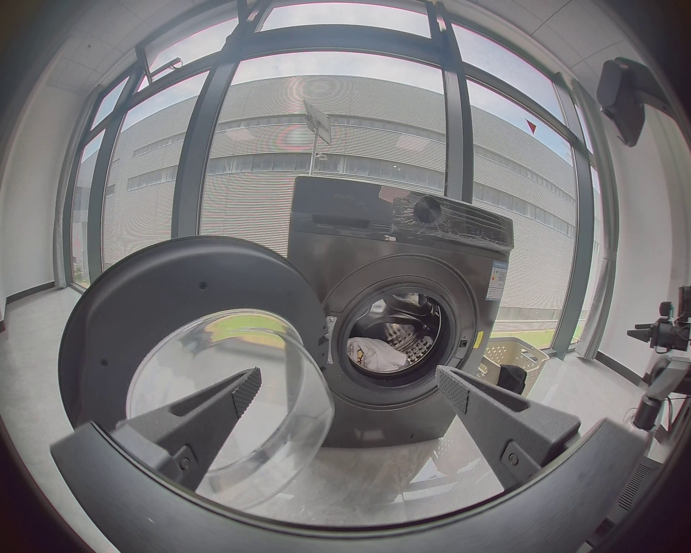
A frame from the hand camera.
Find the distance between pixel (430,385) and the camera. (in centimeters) 58.7
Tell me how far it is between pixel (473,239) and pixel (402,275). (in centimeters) 24.8
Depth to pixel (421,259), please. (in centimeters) 50.5
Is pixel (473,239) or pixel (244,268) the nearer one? pixel (244,268)
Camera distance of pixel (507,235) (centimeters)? 48.9
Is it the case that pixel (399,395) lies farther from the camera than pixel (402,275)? yes
